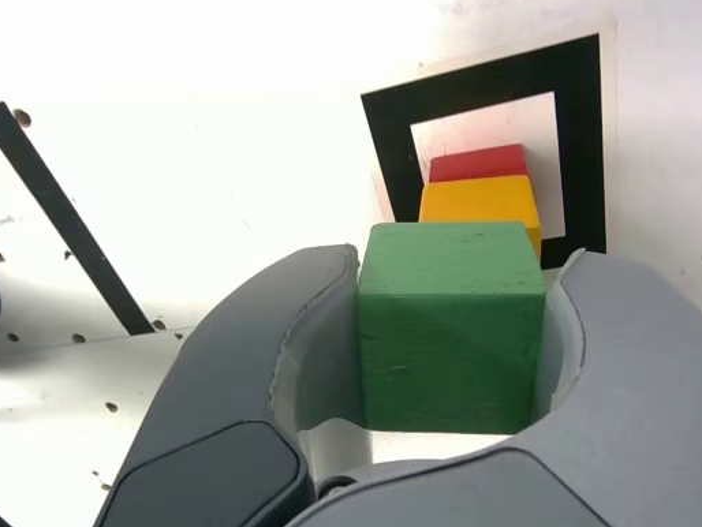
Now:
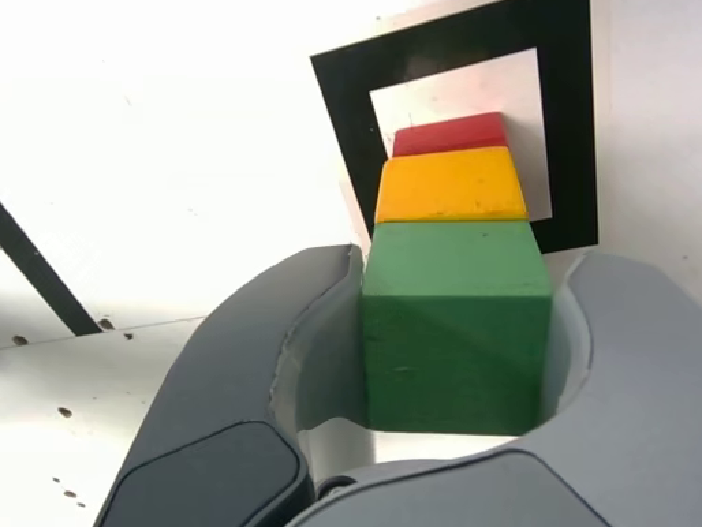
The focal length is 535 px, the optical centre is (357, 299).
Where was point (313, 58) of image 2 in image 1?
[363, 96]
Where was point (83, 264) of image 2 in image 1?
[145, 269]
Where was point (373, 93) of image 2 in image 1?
[413, 126]
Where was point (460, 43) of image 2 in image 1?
[489, 86]
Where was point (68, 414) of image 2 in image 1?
[115, 409]
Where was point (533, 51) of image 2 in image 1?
[551, 94]
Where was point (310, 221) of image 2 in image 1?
[351, 235]
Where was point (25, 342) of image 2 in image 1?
[83, 339]
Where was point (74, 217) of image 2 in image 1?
[141, 228]
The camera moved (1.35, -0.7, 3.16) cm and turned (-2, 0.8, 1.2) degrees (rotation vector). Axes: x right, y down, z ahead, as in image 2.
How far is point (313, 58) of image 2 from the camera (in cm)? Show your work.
In image 1: (363, 96)
Lens distortion: small
Corrected for the turn = (363, 96) rotated by (2, -0.8, -1.2) degrees = (351, 74)
Parallax in x = 351 − 313 = 38 px
Pixels from centre = 351 − 357 = -6 px
Depth = (focal length × move right − pixels from centre × move ahead) ÷ parallax = (535 × 1.35 − (-6) × 3.16) ÷ 38 = (722.25 − (-18.96)) ÷ 38 = 741.21 ÷ 38 = 19.5 cm
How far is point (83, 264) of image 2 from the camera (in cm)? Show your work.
In image 1: (145, 269)
Lens distortion: small
Corrected for the turn = (145, 269) rotated by (2, -0.8, -1.2) degrees = (135, 255)
Parallax in x = 135 − 83 = 52 px
Pixels from centre = 135 − 357 = -222 px
Depth = (focal length × move right − pixels from centre × move ahead) ÷ parallax = (535 × 1.35 − (-222) × 3.16) ÷ 52 = (722.25 − (-701.52)) ÷ 52 = 1423.77 ÷ 52 = 27.4 cm
